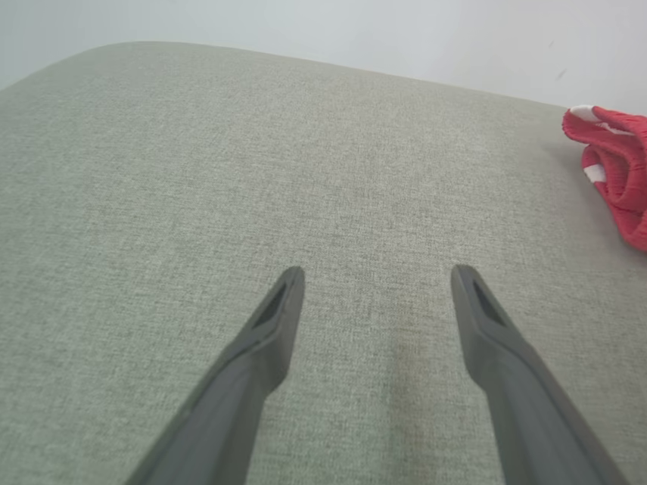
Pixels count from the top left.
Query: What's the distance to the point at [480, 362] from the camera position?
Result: Depth: 7.6 centimeters.
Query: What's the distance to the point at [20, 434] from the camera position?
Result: Depth: 13.0 centimeters.
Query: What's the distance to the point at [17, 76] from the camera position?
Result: Depth: 65.7 centimeters.
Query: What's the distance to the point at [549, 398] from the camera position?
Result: Depth: 5.8 centimeters.
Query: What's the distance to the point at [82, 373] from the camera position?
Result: Depth: 14.3 centimeters.
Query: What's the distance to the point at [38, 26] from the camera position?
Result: Depth: 60.2 centimeters.
